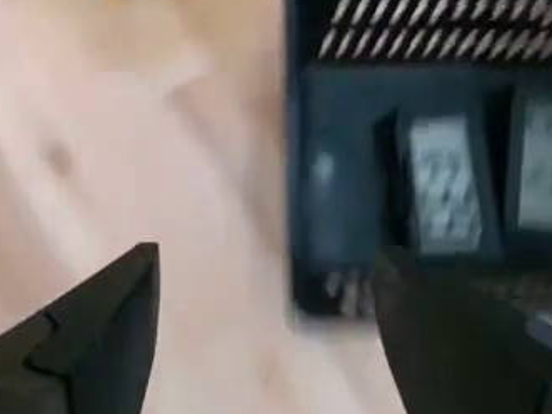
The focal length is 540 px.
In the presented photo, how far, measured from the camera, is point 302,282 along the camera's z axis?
6.72 inches

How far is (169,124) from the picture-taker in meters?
0.219

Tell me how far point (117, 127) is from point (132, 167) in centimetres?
1.8

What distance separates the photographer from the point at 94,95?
21.6 centimetres

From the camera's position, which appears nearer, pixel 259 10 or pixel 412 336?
pixel 412 336

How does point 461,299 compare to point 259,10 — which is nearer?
point 461,299

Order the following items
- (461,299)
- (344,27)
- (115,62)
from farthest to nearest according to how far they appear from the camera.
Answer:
(115,62), (344,27), (461,299)

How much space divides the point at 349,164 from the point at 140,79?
0.093 meters

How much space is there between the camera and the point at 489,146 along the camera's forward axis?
0.231 meters

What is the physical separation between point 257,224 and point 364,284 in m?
0.057

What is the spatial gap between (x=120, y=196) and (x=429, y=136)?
126 mm

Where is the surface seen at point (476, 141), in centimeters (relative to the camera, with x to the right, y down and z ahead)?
(8.1, -2.7, 23.0)

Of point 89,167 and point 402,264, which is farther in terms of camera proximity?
point 89,167

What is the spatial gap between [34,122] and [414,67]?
0.524 ft

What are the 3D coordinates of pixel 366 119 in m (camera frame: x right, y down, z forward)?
(0.036, -0.036, 0.227)

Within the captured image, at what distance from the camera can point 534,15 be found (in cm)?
20.0

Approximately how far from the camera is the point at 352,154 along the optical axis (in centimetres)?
22.6

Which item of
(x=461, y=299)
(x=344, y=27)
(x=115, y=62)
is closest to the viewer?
(x=461, y=299)

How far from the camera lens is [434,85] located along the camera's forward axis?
0.231 m

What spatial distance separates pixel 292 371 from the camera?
220mm

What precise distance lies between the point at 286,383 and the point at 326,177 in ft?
0.271

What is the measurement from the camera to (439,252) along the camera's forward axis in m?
0.219

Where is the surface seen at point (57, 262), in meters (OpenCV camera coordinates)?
(-0.087, 0.022, 0.210)
